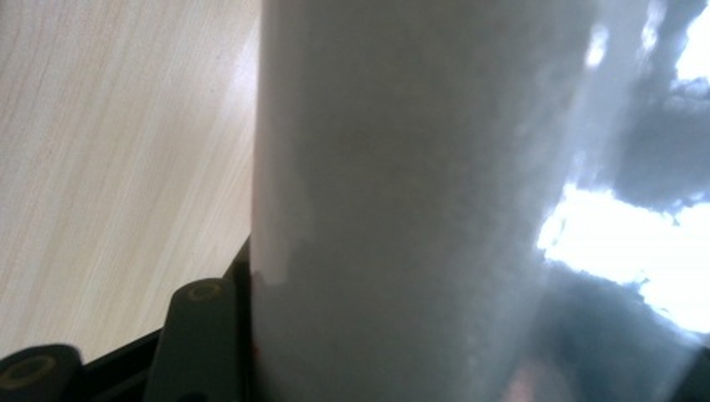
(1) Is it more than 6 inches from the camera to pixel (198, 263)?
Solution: yes
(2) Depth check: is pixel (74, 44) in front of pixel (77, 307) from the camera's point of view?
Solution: yes
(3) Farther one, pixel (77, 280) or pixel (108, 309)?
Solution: pixel (108, 309)
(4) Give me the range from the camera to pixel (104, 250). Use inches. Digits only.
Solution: 8.2
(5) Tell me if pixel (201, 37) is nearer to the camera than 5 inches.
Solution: no
